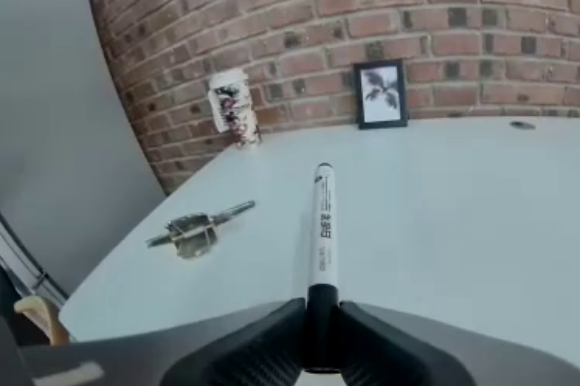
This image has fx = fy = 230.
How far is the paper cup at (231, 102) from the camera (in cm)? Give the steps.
True span: about 16.8 cm
Endpoints: (224, 72), (241, 145)
Span in pixels = sqrt((241 - 224)^2 + (145 - 72)^2) = 75 px
Depth = focal length * true span / span in pixels = 230 * 16.8 / 75 = 51.5 cm
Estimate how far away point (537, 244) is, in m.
0.18
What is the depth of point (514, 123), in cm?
42.2
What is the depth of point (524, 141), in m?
0.35
